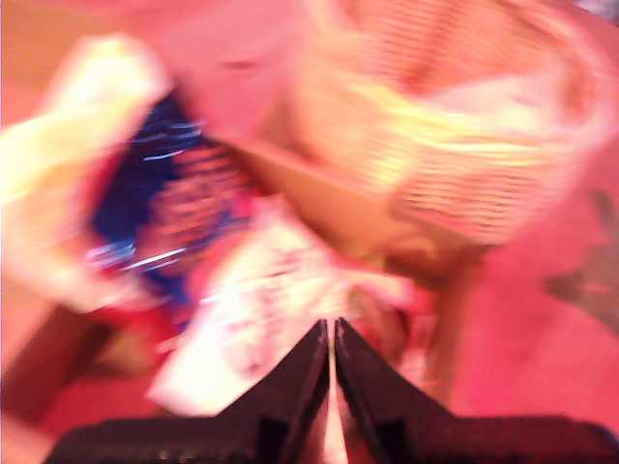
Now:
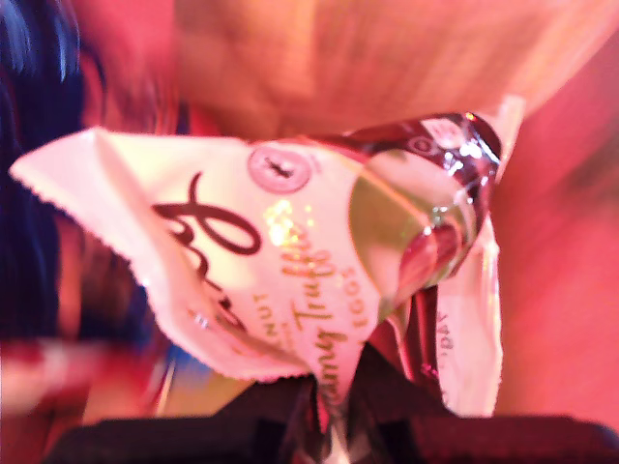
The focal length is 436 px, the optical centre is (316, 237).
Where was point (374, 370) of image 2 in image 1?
on the gripper
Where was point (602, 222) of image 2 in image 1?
[574, 318]
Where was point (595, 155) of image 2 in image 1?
[575, 264]
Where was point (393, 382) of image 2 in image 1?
on the gripper
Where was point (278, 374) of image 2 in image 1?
moved
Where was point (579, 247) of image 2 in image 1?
[552, 333]
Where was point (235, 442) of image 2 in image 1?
on the gripper
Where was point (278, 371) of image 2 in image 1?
moved
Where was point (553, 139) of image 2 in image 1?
[540, 245]
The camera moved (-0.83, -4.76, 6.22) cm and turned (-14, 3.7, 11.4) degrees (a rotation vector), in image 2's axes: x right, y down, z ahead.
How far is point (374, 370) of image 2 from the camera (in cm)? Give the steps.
In image 1: it moves with the camera, so can't triangulate
Depth by eye ≈ 9.7 cm
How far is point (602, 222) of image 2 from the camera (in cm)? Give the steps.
In image 1: (574, 318)
Lens distortion: small
Without the rotation = (574, 318) rotated by (14, -3.7, -11.4) degrees = (537, 162)
Parallax in x = 537 - 602 = -65 px
Pixels from centre = 537 - 316 = 221 px
Depth = (focal length × move right - pixels from centre × move ahead) / parallax = (436 × (-0.83) - 221 × 6.22) / (-65) = (-361.88 - 1374.62) / (-65) = -1736.5 / (-65) = 26.7 cm
